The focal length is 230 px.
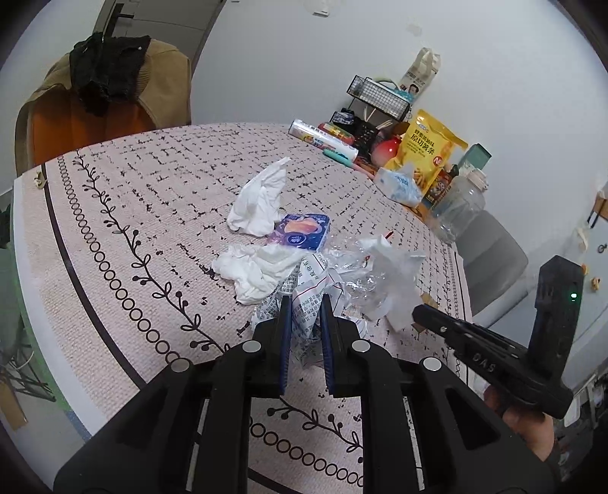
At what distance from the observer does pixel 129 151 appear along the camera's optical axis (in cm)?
25.2

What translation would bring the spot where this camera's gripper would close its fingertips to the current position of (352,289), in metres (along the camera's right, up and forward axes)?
(0.050, -0.012, 0.100)

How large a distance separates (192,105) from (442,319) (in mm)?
1896

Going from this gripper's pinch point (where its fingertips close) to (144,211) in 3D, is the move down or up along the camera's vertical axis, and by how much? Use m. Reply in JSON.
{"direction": "up", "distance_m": 0.069}

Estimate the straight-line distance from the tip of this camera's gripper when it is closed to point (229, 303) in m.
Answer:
0.082

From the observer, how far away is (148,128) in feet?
1.466

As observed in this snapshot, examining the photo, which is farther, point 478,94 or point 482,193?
point 478,94

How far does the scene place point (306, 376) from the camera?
0.165 metres

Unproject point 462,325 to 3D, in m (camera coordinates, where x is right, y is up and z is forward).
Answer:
(0.139, -0.072, 0.162)

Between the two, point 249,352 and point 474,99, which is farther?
point 474,99

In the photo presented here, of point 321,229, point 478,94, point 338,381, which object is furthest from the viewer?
point 478,94

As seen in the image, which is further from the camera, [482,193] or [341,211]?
[482,193]

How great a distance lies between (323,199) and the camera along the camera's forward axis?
0.397 meters

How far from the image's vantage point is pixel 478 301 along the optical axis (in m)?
0.629

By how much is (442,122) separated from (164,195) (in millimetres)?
1083

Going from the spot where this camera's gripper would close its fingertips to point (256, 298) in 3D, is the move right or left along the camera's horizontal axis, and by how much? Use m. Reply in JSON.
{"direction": "left", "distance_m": 0.038}

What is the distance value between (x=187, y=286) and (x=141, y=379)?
0.088 m

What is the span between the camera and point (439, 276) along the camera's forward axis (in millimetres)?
410

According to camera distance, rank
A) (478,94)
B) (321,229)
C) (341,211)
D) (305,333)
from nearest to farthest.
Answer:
(305,333) < (321,229) < (341,211) < (478,94)

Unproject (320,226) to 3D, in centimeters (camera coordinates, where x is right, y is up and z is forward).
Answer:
(1.8, 1.9, 25.5)

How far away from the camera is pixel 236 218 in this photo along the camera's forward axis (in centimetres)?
24.2

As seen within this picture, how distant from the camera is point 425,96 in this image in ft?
2.597

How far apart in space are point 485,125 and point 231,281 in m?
1.153

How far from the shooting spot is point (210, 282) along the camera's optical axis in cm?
18.8

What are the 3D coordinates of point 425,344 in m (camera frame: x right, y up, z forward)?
(0.156, -0.130, 0.251)

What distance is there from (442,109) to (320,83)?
60.8cm

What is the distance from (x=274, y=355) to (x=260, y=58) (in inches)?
59.06
